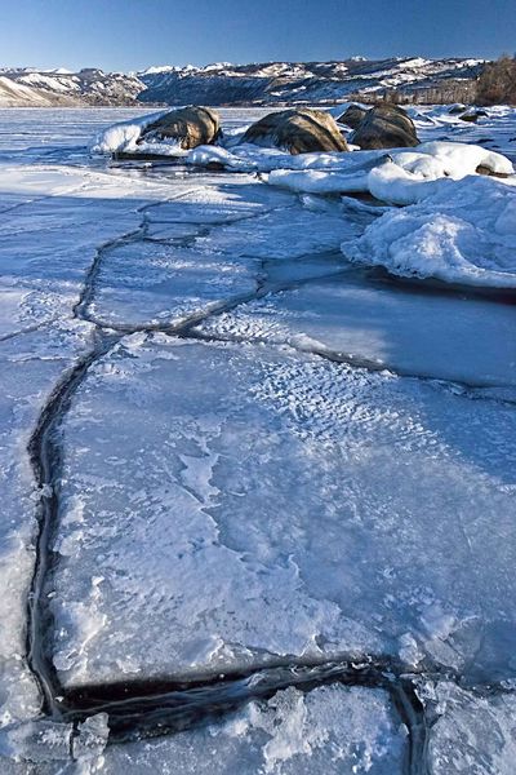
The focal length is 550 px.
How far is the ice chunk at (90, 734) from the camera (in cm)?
61.8
